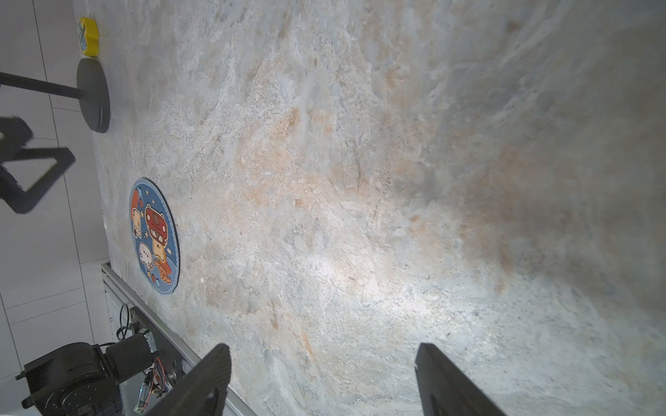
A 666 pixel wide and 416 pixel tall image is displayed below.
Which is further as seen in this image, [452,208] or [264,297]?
[264,297]

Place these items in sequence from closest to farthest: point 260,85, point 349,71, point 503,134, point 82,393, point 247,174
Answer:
point 503,134
point 349,71
point 260,85
point 247,174
point 82,393

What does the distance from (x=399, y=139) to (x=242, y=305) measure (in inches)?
9.24

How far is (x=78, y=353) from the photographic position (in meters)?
0.38

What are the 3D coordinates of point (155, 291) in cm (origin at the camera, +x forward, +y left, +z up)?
(42.7, 30.8, -12.6)

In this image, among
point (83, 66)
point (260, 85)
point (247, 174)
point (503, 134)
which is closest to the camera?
point (503, 134)

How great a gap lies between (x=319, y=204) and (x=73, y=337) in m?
0.85

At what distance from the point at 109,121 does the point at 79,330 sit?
0.56 meters

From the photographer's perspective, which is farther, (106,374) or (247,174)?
(106,374)

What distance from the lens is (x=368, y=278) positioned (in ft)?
0.56

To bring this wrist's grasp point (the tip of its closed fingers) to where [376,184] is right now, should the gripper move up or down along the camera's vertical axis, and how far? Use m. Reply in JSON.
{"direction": "up", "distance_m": 0.070}

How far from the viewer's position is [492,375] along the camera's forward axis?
0.13m

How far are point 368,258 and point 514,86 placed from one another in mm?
118

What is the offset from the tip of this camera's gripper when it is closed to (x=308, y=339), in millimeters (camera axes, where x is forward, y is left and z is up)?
(120, 15, -55)

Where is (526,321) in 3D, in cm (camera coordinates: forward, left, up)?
(12.1, -10.5, -5.1)

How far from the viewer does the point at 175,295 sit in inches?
14.94

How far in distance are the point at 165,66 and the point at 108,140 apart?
0.915 feet

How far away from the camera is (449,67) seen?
12.3cm

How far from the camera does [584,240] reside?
0.10 metres

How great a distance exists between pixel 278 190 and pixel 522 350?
0.19 m

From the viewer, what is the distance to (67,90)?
0.41 meters

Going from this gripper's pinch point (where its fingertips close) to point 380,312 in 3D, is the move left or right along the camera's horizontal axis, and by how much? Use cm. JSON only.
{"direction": "right", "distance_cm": 4.0}

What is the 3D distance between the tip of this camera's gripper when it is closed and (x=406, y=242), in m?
0.08

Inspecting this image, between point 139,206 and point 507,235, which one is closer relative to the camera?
point 507,235

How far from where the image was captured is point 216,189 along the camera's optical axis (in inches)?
10.40

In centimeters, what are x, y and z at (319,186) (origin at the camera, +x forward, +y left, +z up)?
(18.3, 0.4, 2.2)

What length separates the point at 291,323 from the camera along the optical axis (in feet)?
0.74
